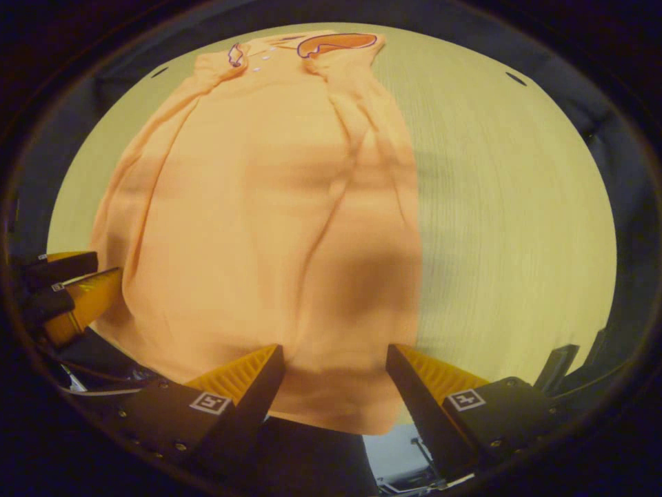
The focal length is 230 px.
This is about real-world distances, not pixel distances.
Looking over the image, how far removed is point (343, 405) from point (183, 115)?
0.34 metres

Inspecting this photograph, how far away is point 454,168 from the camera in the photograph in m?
0.14

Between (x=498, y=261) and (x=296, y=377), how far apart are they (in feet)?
0.55

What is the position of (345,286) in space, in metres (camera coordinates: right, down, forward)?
(0.008, 0.026, 0.128)

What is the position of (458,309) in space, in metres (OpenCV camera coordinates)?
(0.083, 0.045, 0.122)

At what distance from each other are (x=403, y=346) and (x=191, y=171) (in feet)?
0.69

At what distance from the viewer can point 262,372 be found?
3.86 inches

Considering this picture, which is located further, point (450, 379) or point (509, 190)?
point (509, 190)

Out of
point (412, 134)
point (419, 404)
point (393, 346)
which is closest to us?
point (419, 404)

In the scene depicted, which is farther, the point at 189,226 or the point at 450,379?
the point at 189,226

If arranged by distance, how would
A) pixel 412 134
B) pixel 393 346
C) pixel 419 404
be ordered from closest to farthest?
pixel 419 404, pixel 393 346, pixel 412 134

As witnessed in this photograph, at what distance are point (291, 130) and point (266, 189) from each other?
0.06 m

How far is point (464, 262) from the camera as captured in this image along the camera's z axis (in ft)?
0.41

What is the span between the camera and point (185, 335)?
128mm

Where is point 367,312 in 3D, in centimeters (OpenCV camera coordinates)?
(2.2, 4.4, 12.6)

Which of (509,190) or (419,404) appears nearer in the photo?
(419,404)

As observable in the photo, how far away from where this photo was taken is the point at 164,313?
0.13 m

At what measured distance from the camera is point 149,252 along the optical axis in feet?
0.43

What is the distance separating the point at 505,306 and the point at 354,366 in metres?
0.12

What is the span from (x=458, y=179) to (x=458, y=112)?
10.0 cm

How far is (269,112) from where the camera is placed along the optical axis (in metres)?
0.15

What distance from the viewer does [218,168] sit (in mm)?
139

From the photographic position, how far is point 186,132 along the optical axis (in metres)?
0.15
